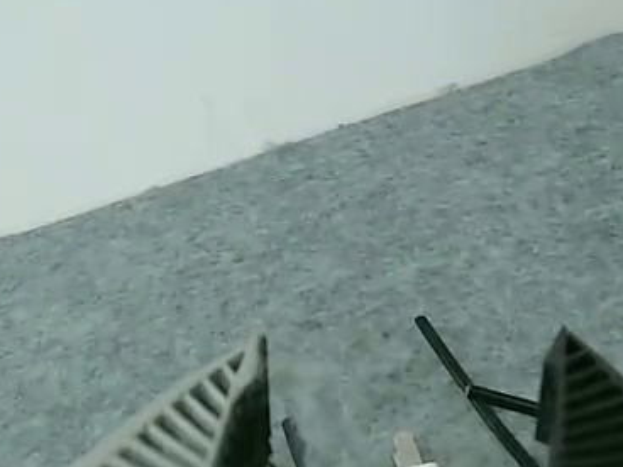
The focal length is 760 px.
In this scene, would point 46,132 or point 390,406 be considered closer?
point 390,406

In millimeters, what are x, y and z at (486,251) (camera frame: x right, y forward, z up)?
(79, 340, -8)

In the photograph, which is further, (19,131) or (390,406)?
(19,131)

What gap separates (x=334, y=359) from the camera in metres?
0.31

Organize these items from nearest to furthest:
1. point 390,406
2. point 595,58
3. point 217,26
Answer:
point 390,406
point 217,26
point 595,58

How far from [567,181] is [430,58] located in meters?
0.13

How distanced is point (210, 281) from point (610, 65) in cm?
26.6

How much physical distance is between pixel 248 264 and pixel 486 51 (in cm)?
20.1

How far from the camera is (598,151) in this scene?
14.92 inches

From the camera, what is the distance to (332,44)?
0.43 metres

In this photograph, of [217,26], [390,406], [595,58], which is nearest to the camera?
[390,406]

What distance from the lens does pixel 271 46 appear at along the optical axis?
42.3 centimetres

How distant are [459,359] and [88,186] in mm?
251

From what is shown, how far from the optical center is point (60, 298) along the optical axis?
39.5 cm

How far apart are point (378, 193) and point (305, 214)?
0.04m

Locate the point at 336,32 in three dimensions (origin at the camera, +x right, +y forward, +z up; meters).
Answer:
(0.014, 0.427, 0.113)

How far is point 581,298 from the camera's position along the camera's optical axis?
30.5 cm

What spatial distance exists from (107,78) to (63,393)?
0.17m

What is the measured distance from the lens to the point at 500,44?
1.489 feet

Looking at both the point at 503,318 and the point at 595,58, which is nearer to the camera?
the point at 503,318

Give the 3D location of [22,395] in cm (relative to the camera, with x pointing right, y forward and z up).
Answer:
(-12.6, 34.3, -7.1)

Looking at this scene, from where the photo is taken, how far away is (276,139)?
0.46 meters

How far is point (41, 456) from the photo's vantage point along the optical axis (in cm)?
31.1
